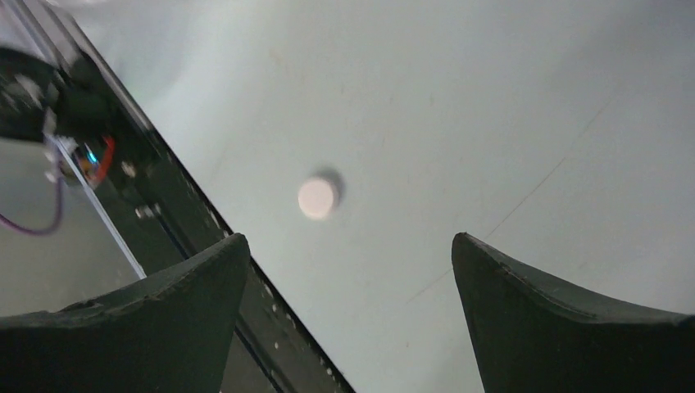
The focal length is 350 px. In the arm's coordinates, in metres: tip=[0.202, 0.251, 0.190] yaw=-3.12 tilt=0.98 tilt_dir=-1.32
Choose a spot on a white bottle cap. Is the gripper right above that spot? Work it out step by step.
White bottle cap: at (317, 197)
Spot straight below the gripper: (416, 226)
Error right in the image ≈ -0.097 m
Error up in the image ≈ 0.029 m
Image right, in the arm's axes = (cos(yaw), sin(yaw)) = (cos(-3.12), sin(-3.12)) = (-1.000, -0.022)
Image up, in the arm's axes = (-sin(yaw), cos(yaw)) = (0.022, -1.000)
Move = error right × image right + error up × image up = -0.097 × (-1.000, -0.022) + 0.029 × (0.022, -1.000) = (0.098, -0.027) m
Target = tip + move = (0.202, 0.251) + (0.098, -0.027) = (0.300, 0.224) m
Distance to move = √(0.098² + (-0.027)²) = 0.102 m
Lined up (within 0.02 m)? 0.102 ≥ 0.02, so no
